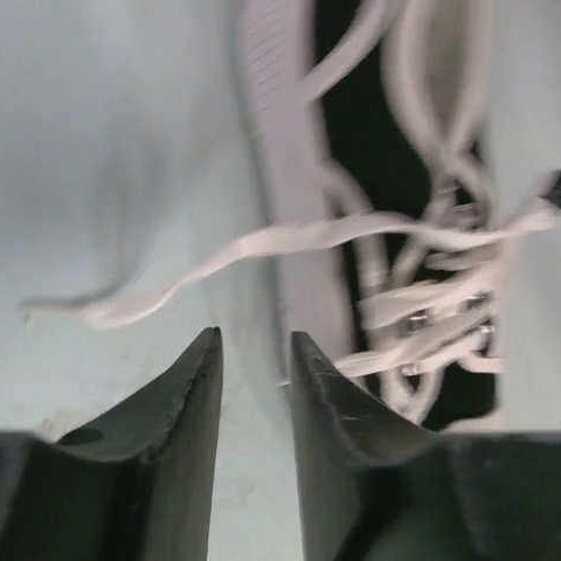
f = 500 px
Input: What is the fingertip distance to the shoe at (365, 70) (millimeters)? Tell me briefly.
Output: approx 96 mm
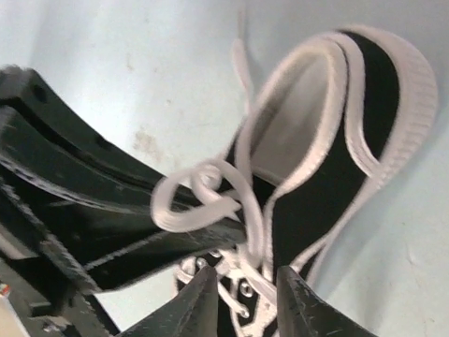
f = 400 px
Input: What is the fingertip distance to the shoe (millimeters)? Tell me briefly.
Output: approx 73 mm
